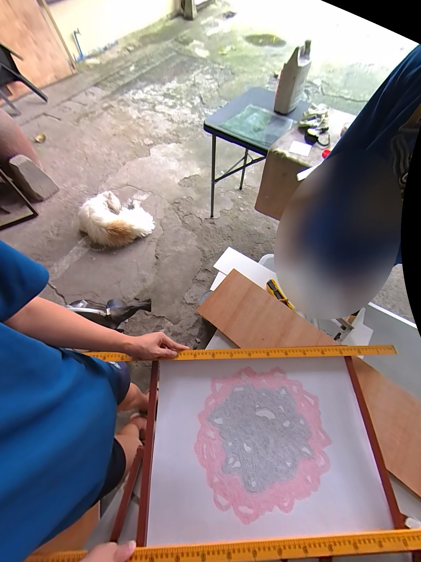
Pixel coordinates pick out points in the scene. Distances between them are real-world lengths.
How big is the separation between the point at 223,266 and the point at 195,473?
56.2 cm

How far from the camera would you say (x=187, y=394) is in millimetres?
547

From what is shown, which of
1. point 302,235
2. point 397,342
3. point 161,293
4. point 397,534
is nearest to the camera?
point 397,534

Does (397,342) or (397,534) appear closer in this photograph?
(397,534)

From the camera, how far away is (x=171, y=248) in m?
1.615

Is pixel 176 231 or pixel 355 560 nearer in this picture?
pixel 355 560

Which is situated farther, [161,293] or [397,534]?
[161,293]

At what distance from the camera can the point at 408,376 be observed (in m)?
0.597

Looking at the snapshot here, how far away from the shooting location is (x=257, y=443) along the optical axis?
495 millimetres

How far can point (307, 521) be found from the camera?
424mm

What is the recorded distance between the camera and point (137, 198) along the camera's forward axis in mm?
1872

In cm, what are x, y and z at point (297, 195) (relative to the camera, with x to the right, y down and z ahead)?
(46.2, -45.4, 108.4)

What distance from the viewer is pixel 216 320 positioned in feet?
2.027

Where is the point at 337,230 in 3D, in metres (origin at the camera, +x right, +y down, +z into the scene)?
(0.512, -0.205, 0.822)

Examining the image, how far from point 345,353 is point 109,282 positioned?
4.725 feet

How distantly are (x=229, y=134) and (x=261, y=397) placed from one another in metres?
1.255

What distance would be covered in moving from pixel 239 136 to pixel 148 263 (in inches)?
40.24

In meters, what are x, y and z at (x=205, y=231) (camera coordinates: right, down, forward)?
(-0.040, -0.427, 1.752)

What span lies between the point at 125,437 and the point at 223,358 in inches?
18.04

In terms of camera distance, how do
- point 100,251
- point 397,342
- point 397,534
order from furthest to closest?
point 100,251
point 397,342
point 397,534

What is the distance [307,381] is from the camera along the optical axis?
21.71 inches

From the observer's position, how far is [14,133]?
1.671m

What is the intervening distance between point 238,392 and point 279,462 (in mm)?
168
